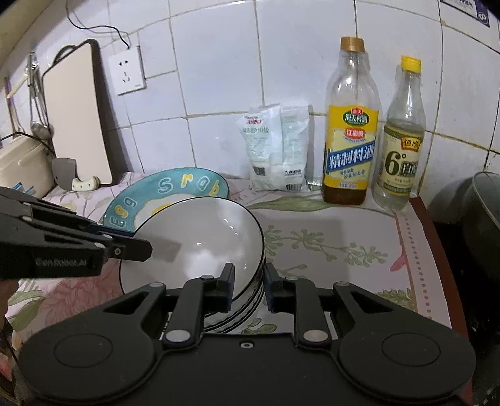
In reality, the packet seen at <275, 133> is 9.9 cm wide.
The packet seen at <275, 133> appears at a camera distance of 35.2 cm.
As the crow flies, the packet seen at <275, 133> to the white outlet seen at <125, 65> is 33.8 cm.
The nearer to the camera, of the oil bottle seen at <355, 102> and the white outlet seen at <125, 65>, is the oil bottle.
